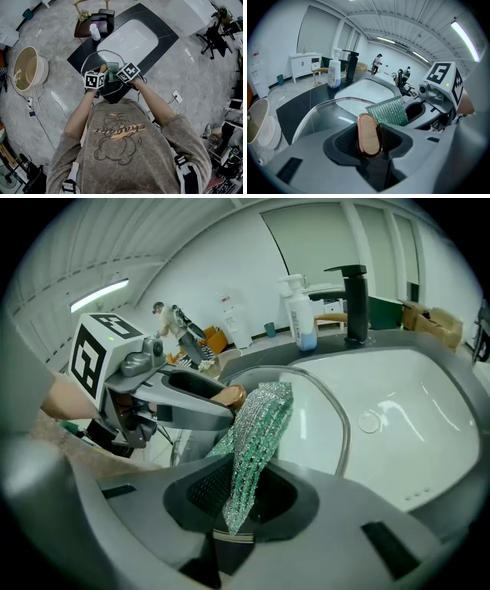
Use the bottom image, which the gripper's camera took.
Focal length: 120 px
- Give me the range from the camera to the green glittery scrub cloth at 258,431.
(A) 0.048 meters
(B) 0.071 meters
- B
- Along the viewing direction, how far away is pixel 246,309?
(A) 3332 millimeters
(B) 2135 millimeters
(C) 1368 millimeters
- B
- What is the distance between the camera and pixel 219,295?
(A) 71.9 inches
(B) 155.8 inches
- A
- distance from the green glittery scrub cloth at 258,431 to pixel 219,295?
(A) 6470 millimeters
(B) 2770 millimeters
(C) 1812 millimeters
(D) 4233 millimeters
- B
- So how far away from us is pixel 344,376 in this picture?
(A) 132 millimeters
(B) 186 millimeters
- B
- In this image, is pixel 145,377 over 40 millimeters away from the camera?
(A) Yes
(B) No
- A
